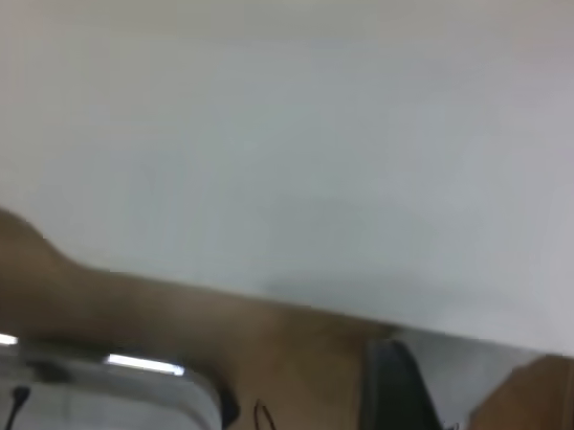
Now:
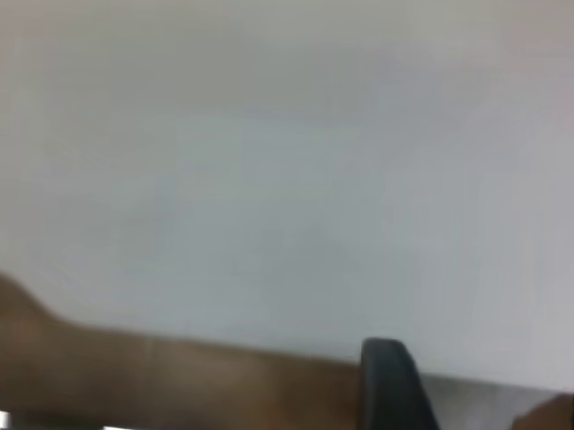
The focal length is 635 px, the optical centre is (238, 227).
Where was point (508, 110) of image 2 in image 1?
[557, 57]
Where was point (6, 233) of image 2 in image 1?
[20, 162]
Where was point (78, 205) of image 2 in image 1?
[94, 137]
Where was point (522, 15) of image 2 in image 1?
out of view
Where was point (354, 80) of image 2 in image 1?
[394, 14]
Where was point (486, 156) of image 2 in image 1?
[528, 105]
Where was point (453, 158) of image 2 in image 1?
[492, 106]
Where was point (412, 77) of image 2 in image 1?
[457, 15]
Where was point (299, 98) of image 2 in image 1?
[333, 32]
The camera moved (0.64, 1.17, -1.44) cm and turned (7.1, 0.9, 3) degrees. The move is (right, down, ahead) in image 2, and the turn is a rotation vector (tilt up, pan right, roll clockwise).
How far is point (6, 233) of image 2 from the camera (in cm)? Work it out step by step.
Same point in image 1: (20, 162)
Lens distortion: small
Corrected for the turn = (20, 162) rotated by (-7.1, -0.9, -3) degrees = (9, 253)
Disparity in y = 253 - 233 = 20 px
Pixels from centre = 253 - 227 = 26 px
Depth = (focal length * move down - pixels from centre * move ahead) / disparity = (635 * 1.17 - 26 * (-1.44)) / 20 = (742.95 - (-37.44)) / 20 = 780.39 / 20 = 39.0 cm
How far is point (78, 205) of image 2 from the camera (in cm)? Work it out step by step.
Same point in image 1: (94, 137)
Lens distortion: small
Corrected for the turn = (94, 137) rotated by (-7.1, -0.9, -3) degrees = (82, 224)
Disparity in y = 224 - 205 = 19 px
Pixels from centre = 224 - 227 = -3 px
Depth = (focal length * move down - pixels from centre * move ahead) / disparity = (635 * 1.17 - (-3) * (-1.44)) / 19 = (742.95 - 4.32) / 19 = 738.63 / 19 = 38.9 cm
